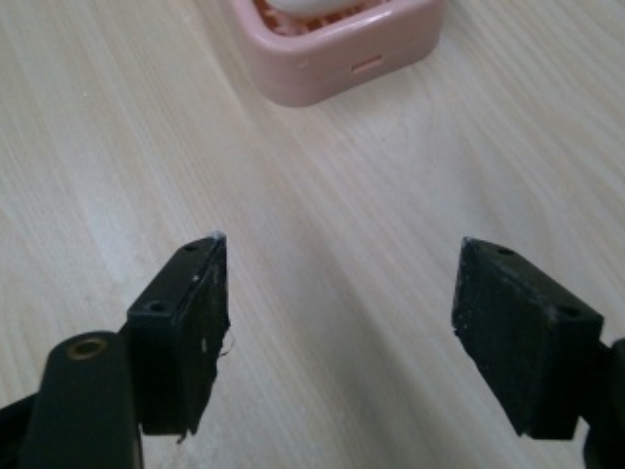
| dish in frame | Yes |
